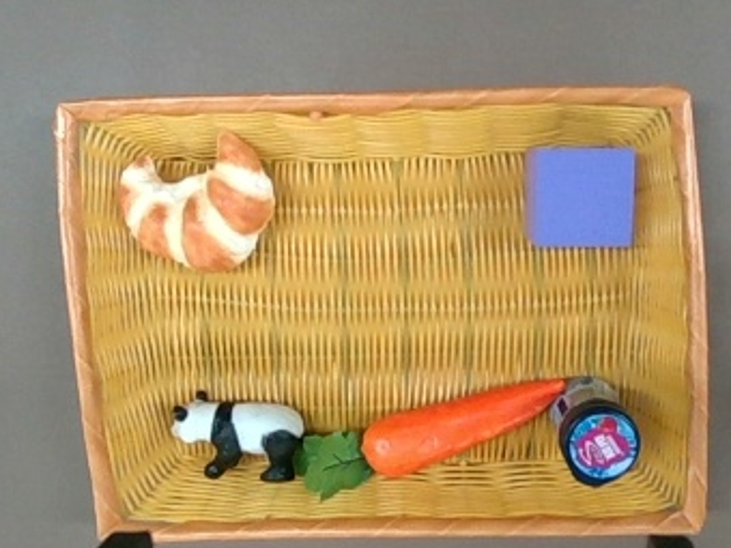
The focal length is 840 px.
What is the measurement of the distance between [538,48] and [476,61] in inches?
1.70

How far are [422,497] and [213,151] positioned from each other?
270 mm

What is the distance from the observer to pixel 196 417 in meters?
0.577

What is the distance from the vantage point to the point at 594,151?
496 mm

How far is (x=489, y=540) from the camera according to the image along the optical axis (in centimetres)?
59.4

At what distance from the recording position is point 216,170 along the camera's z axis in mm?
545

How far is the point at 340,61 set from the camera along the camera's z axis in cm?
57.2

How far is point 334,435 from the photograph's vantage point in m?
0.567

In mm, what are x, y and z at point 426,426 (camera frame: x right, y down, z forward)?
(42, 102, 557)

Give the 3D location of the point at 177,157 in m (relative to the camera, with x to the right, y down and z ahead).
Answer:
(-0.126, -0.079, 0.581)

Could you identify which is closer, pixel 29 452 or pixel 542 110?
pixel 542 110

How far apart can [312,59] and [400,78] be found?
6.2 centimetres

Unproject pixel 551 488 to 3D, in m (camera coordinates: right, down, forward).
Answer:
(0.125, 0.144, 0.551)

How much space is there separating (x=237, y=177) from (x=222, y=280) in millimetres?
86

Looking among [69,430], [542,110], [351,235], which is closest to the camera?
[542,110]

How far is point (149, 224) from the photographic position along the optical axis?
55.2 centimetres

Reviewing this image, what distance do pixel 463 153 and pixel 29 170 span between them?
0.302 m

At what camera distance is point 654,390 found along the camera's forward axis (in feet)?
1.761

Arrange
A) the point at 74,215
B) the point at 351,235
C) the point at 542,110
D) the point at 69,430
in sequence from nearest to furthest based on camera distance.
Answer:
the point at 542,110
the point at 74,215
the point at 351,235
the point at 69,430

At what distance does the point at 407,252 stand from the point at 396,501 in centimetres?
16.7

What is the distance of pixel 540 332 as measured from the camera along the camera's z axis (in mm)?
569

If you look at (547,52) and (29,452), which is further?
(29,452)

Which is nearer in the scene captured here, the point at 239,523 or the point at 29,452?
the point at 239,523
